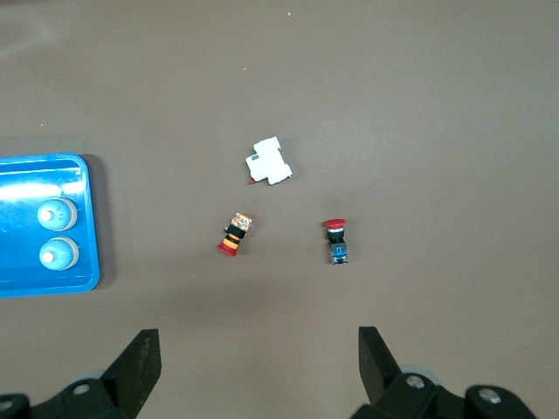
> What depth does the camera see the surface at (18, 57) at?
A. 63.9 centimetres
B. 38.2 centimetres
A.
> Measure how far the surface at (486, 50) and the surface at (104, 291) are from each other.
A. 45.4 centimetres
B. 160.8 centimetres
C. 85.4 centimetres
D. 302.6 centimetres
C.
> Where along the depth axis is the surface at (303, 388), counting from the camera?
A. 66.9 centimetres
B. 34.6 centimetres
A.
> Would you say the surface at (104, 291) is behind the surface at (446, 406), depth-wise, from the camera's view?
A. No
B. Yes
B.
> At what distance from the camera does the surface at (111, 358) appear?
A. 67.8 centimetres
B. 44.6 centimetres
A.
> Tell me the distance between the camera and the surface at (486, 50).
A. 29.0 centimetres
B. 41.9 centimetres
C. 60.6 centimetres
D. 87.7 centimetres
C.
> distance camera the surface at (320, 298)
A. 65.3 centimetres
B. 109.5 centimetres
A.
